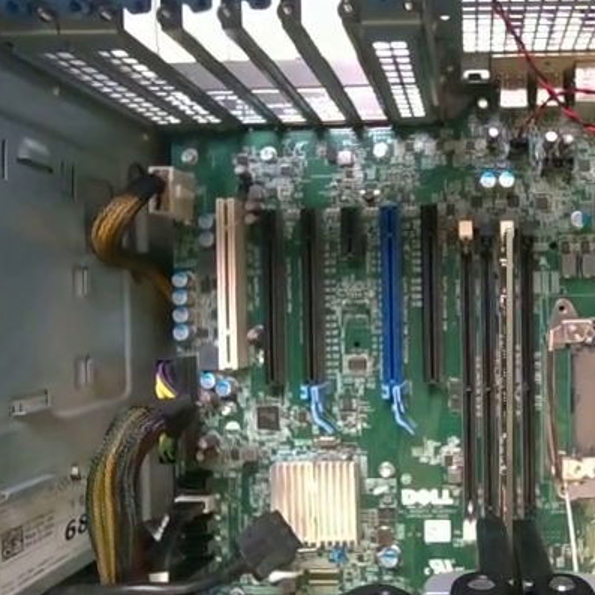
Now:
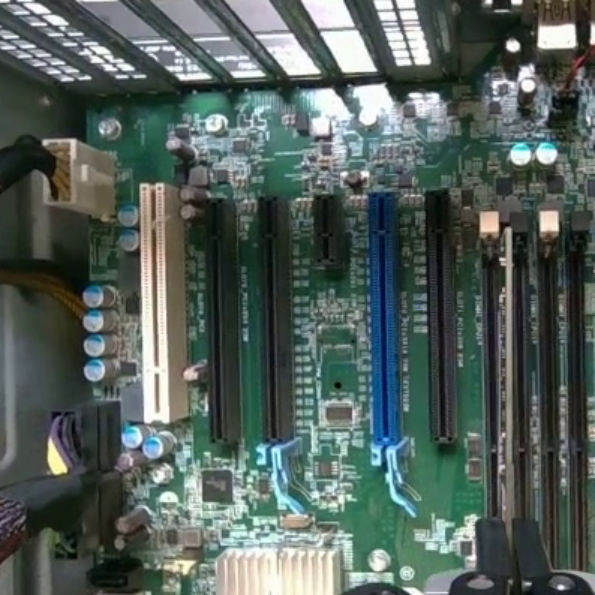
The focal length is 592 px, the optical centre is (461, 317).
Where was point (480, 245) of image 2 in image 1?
[459, 243]
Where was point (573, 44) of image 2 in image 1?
[524, 103]
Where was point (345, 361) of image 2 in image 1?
[362, 327]
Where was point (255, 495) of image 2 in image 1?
[296, 423]
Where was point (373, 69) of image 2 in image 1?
[383, 117]
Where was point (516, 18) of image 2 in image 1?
[485, 84]
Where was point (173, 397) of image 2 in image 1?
[239, 352]
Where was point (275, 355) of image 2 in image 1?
[312, 322]
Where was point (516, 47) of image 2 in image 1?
[485, 104]
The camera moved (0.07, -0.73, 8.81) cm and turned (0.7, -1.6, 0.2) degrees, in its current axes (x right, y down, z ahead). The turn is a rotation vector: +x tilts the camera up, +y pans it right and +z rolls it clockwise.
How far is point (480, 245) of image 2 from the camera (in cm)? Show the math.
Match in image 1: (459, 243)
Lens distortion: small
Without the rotation = (459, 243) rotated by (-0.7, 1.6, -0.2) degrees = (475, 250)
Disparity in x = 475 - 480 = -5 px, too small to triangulate
Depth by eye ≈ 21.8 cm
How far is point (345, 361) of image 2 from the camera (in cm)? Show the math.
Match in image 1: (362, 327)
Lens distortion: small
Without the rotation = (362, 327) rotated by (-0.7, 1.6, -0.2) degrees = (379, 334)
Disparity in x = 379 - 345 = 34 px
Pixels from centre = 379 - 461 = -82 px
Depth = (focal length × move right - pixels from centre × move ahead) / disparity = (592 × 0.07 - (-82) × 8.81) / 34 = (41.44 - (-722.42)) / 34 = 763.86 / 34 = 22.5 cm
